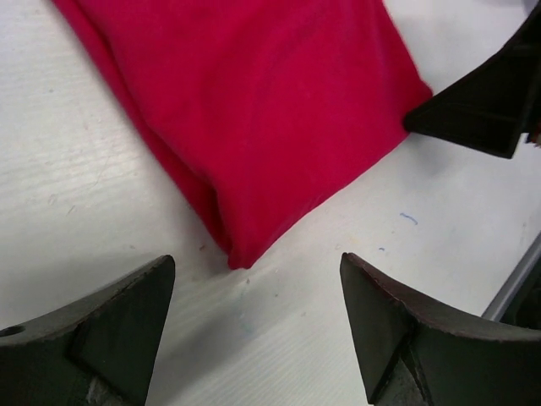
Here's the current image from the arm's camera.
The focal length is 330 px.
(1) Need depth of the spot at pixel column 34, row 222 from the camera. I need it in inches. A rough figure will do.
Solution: It's 5 inches away.
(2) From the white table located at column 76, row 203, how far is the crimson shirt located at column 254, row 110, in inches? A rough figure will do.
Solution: roughly 4 inches
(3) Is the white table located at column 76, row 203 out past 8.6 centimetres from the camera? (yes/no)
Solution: yes
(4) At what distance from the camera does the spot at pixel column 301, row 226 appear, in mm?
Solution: The spot at pixel column 301, row 226 sits about 200 millimetres away.
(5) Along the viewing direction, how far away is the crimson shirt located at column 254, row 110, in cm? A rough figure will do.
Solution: Around 18 centimetres.
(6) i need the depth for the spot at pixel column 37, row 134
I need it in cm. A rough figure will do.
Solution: Estimated at 13 centimetres.
